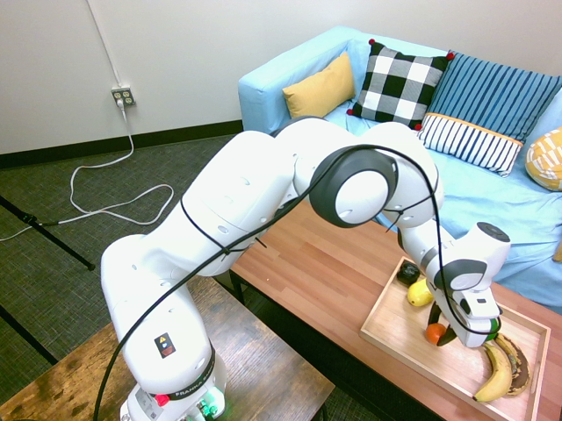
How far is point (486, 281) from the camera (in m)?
0.728
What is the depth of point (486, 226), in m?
0.696
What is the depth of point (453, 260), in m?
0.666
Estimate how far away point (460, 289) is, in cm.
68.7
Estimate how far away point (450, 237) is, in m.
0.717
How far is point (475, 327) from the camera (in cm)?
72.4
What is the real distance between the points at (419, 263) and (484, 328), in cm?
19.0
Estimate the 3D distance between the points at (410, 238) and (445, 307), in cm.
22.3
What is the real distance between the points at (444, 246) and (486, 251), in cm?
7.5
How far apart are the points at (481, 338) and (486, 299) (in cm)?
8.2
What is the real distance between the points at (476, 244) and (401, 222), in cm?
23.3
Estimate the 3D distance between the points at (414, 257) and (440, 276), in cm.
7.4
